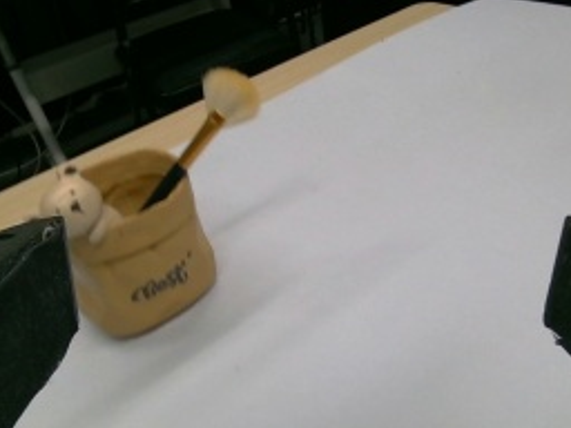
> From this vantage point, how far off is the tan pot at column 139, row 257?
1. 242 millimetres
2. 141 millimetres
1. 242 millimetres
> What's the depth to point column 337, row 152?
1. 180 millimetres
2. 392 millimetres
2. 392 millimetres
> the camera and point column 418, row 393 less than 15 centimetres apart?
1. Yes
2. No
2. No
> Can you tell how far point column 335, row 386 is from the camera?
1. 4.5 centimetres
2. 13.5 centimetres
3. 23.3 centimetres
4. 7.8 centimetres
3. 23.3 centimetres
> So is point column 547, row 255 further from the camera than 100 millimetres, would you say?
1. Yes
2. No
1. Yes
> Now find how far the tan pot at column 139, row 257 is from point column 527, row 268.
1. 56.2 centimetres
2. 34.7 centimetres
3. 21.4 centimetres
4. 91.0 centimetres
3. 21.4 centimetres
